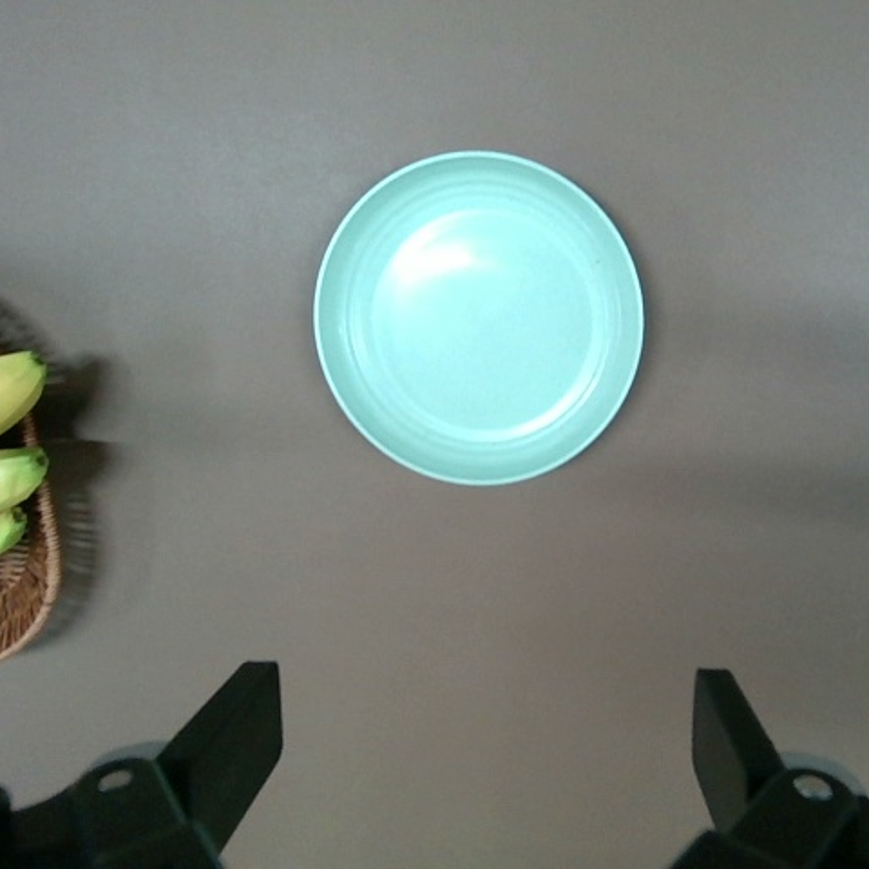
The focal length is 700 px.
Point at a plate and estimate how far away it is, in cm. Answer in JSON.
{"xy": [480, 303], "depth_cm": 43.6}
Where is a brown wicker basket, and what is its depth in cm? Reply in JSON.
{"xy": [2, 598], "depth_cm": 50.2}
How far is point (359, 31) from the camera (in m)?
0.406
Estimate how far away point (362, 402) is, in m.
0.444
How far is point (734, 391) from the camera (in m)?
0.447
